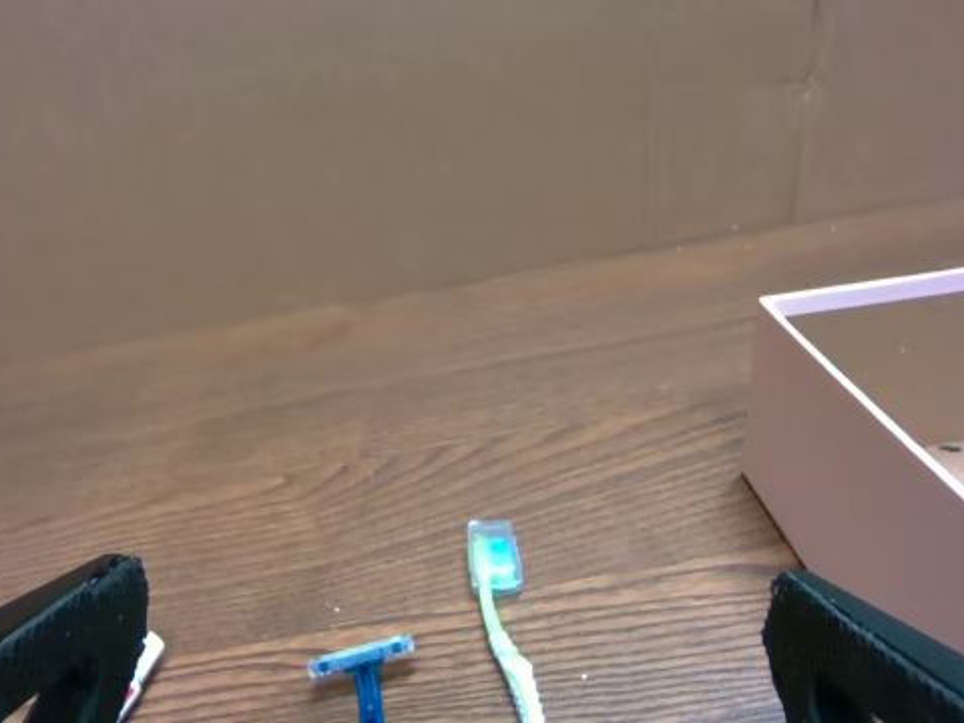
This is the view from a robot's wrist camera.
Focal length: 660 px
From the camera's view, would pushing the green toothbrush at (509, 655) on its left side make it slide toward the blue razor at (360, 663)?
Answer:
No.
If the blue razor at (360, 663) is handed over to where the green toothbrush at (509, 655) sits, which way does it travel in the image, right or left?
Answer:
Right.
